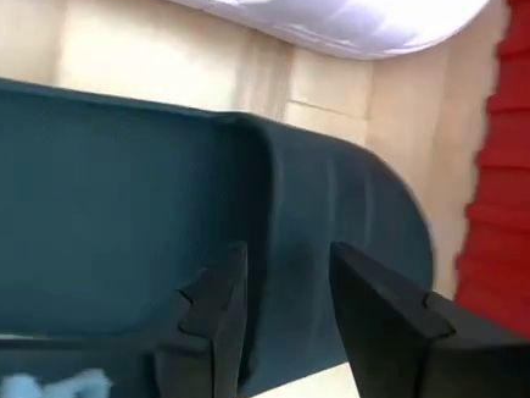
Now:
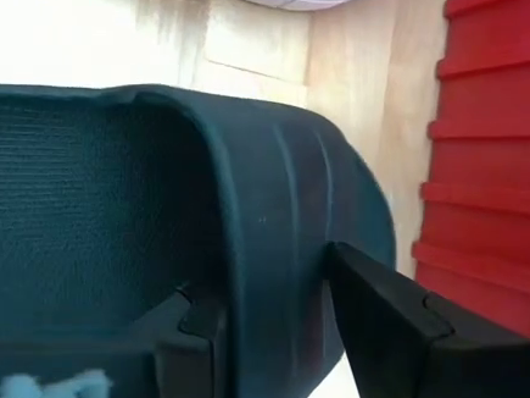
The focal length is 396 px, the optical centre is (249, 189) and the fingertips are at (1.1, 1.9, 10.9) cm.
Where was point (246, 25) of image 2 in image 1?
[322, 72]
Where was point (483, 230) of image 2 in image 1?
[520, 249]
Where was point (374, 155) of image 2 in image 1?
[422, 179]
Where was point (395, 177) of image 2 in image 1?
[442, 199]
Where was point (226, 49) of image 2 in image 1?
[305, 90]
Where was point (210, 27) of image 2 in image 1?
[293, 74]
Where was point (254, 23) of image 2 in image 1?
[328, 71]
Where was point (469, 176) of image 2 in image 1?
[510, 201]
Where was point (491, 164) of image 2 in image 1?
out of view
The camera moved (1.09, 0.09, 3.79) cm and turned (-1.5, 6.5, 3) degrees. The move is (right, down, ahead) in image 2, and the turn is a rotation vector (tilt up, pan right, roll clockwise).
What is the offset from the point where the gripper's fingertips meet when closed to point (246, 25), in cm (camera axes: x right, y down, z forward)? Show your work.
Match in image 1: (322, 72)
Lens distortion: small
Without the rotation = (322, 72) rotated by (1.5, -6.5, -3) degrees = (270, 60)
Shift in y = 60 - 25 = 35 px
Pixels from centre = 60 - 189 = -129 px
Depth = (focal length · move down - pixels from centre · move ahead) / shift = (396 · 0.09 - (-129) · 3.79) / 35 = (35.64 - (-488.91)) / 35 = 524.55 / 35 = 15.0 cm
Right of the camera = (x - centre x) · depth / focal length = (246 - 249) · 15.0 / 396 = -0.1 cm
Down from the camera = (y - centre y) · depth / focal length = (25 - 189) · 15.0 / 396 = -6.2 cm
From the fingertips = (right, down, depth) - fingertips = (-0.1, -6.2, 15.0) - (1.1, 1.9, 10.9) = (-1.2, -8.1, 4.1) cm
Is that point where the fingertips would close? no
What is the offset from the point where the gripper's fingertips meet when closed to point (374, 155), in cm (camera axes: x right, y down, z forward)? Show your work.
Match in image 1: (422, 179)
Lens distortion: small
Without the rotation = (422, 179) rotated by (1.5, -6.5, -3) degrees = (370, 162)
Shift in y = 162 - 155 = 7 px, too small to triangulate
Depth ≈ 18.5 cm
Right of the camera = (x - centre x) · depth / focal length = (374 - 249) · 18.5 / 396 = 5.8 cm
Down from the camera = (y - centre y) · depth / focal length = (155 - 189) · 18.5 / 396 = -1.6 cm
From the fingertips = (right, down, depth) - fingertips = (5.8, -1.6, 18.5) - (1.1, 1.9, 10.9) = (4.7, -3.5, 7.6) cm
Is that point where the fingertips would close? no
